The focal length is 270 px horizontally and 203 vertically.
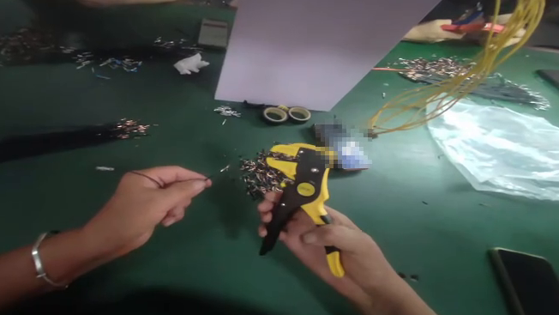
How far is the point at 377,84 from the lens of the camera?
2.291 ft

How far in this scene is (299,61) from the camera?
42.7cm

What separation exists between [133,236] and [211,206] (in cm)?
15.9

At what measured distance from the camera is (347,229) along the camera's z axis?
29.8 centimetres

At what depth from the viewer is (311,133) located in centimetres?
53.5

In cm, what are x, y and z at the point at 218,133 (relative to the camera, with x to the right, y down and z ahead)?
(-10.8, -5.4, 46.5)

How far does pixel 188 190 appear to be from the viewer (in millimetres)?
266

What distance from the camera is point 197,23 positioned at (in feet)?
2.066

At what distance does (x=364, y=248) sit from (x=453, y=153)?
0.412 m

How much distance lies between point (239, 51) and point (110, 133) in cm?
27.6

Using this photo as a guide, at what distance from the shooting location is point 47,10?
0.489 metres

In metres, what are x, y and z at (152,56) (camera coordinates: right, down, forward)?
(-0.275, -0.292, 0.519)

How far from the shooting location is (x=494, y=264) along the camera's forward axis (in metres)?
0.498

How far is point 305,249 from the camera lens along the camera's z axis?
332mm

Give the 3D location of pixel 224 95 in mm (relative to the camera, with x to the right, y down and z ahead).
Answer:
(-104, -154, 491)

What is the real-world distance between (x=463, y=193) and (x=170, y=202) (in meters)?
0.518

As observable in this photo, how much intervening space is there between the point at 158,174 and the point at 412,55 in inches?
32.50

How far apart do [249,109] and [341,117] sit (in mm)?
189
